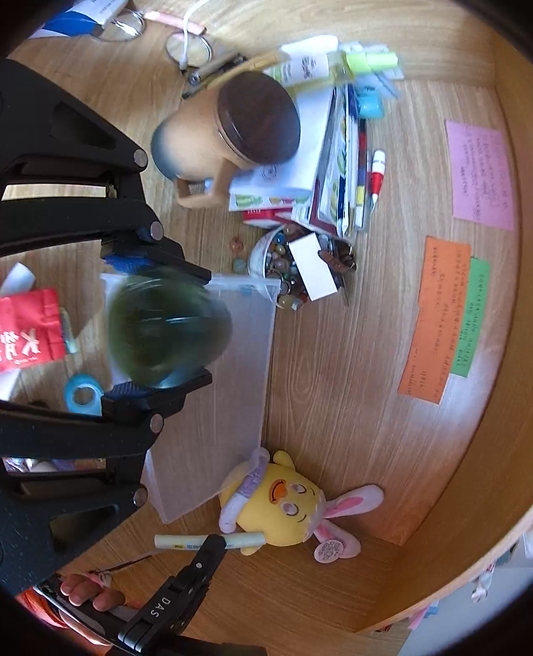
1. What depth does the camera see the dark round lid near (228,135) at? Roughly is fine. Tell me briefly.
About 130 millimetres.
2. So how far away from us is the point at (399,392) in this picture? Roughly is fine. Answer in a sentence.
The depth is 303 millimetres.
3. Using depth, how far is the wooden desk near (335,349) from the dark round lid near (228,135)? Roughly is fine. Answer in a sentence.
That's roughly 301 millimetres.
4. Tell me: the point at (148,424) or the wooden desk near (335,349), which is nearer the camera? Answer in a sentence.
The point at (148,424) is closest.
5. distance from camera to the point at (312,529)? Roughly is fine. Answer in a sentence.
I'd say 309 millimetres.
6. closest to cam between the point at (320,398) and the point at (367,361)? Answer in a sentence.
That would be the point at (367,361).
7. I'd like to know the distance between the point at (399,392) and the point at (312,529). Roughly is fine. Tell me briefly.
Somewhere around 262 millimetres.
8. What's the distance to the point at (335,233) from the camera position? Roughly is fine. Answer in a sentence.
I'd say 261 millimetres.
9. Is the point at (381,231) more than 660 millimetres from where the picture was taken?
No.
